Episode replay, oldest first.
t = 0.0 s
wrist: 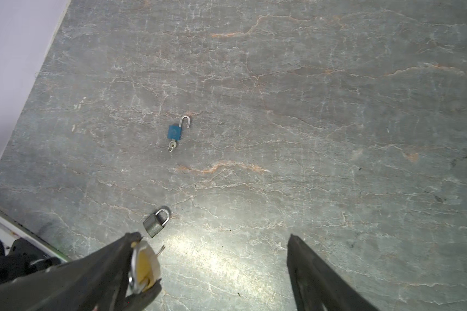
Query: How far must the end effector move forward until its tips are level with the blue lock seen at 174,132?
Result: 27.1 cm
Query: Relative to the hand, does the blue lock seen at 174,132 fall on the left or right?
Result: Left
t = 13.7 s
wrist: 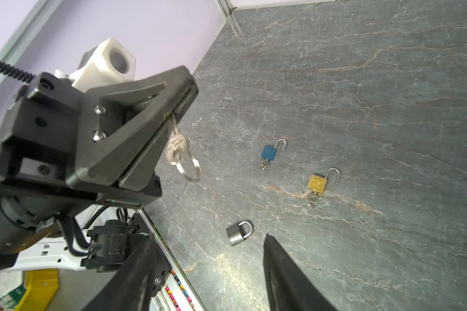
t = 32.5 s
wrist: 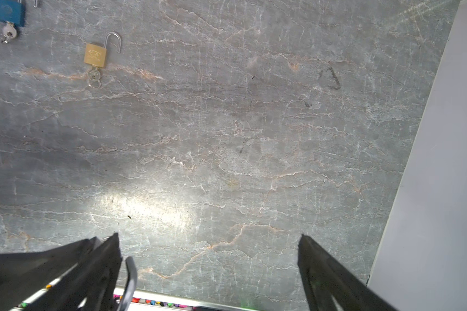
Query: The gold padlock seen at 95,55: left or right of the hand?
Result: Left
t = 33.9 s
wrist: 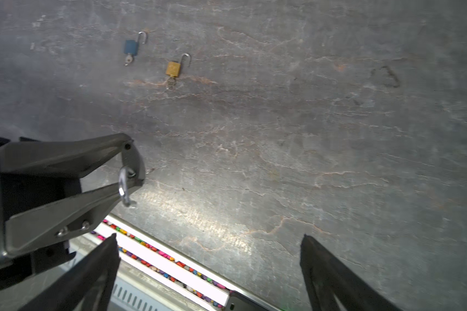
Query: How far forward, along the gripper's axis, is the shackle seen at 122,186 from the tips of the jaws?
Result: 4.6 cm
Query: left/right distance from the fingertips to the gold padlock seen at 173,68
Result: Left: 6.5 cm
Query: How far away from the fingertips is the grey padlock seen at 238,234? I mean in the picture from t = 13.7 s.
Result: 29.2 cm
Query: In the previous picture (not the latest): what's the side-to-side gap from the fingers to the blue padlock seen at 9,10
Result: Left: 23.9 cm
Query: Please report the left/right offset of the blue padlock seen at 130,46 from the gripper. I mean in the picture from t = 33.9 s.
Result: Left: 15.4 cm
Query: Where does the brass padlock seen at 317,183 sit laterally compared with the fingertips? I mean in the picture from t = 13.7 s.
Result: Right: 18.9 cm
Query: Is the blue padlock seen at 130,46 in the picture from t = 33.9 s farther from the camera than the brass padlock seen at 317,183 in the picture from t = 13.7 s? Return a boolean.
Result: True
